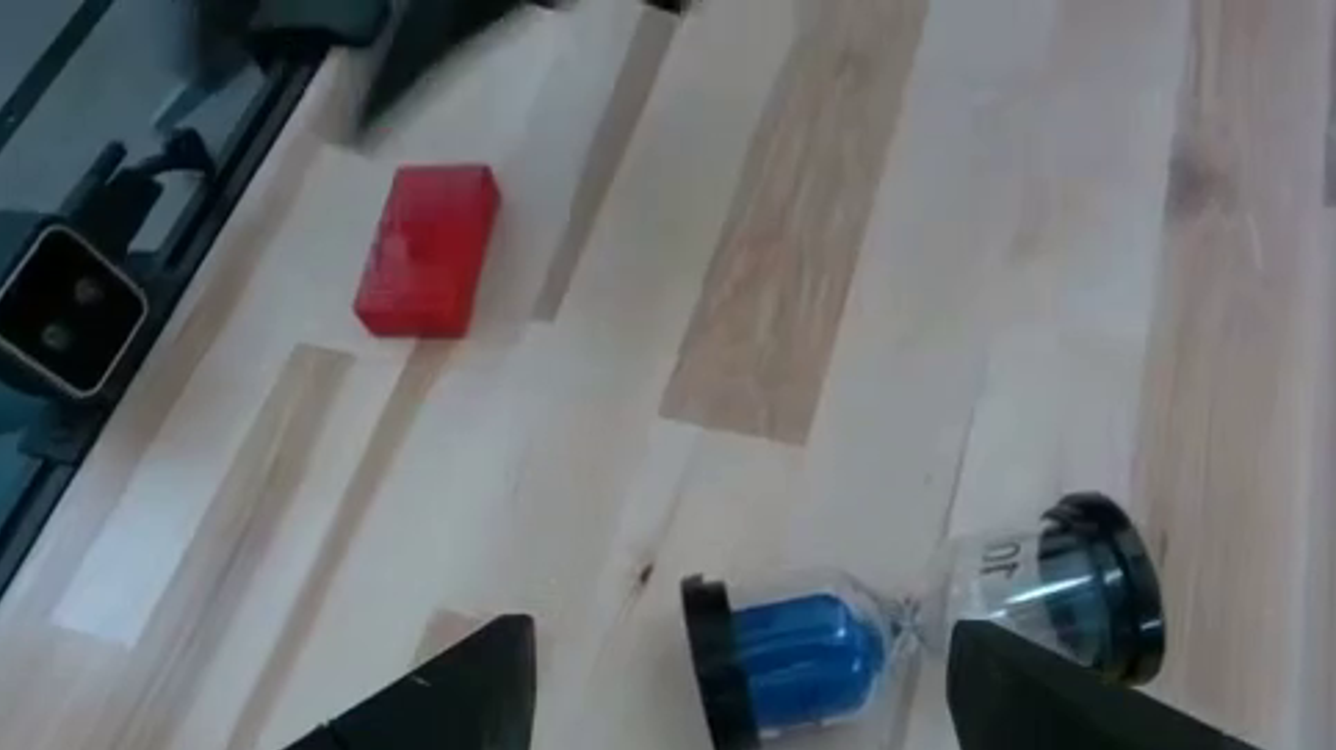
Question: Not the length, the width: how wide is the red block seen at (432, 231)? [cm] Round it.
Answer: The red block seen at (432, 231): about 4 centimetres.

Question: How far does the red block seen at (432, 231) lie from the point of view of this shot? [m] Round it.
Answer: The depth is 0.29 metres.

